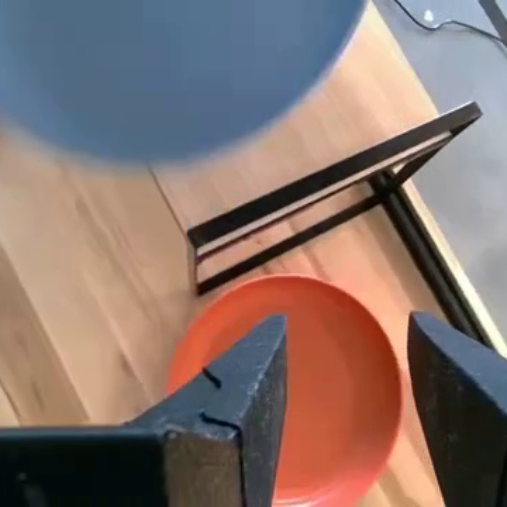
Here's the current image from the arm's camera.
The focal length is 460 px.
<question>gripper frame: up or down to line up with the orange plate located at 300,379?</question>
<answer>down</answer>
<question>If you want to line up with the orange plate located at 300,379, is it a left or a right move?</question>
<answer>left</answer>
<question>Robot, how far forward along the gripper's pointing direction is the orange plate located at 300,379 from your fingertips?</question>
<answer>around 24.1 cm</answer>
